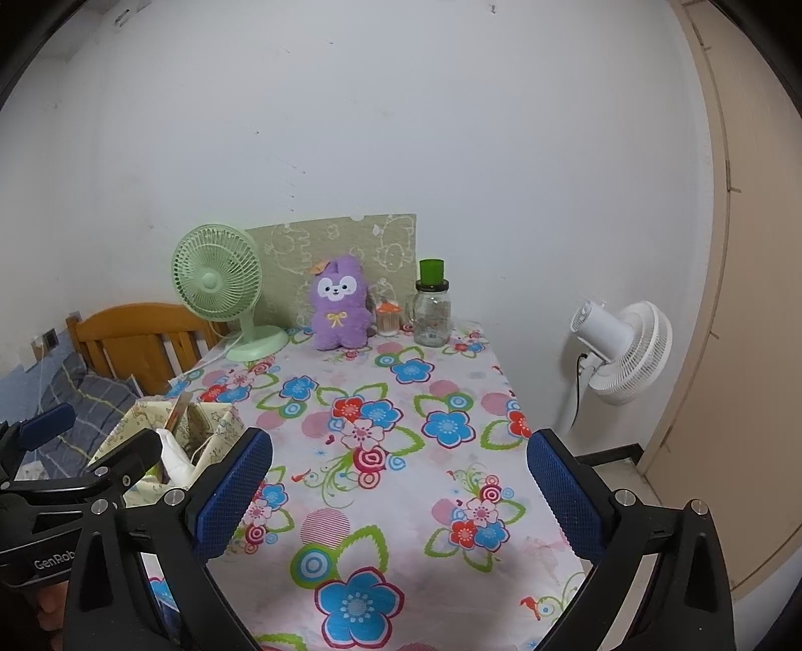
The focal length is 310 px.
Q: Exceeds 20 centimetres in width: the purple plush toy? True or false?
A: False
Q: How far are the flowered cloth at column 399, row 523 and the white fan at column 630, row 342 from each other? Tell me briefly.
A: Somewhere around 67.1 centimetres.
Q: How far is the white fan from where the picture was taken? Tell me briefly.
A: Around 60.1 centimetres.
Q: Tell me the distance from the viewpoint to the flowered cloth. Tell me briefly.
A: It's 30.5 centimetres away.
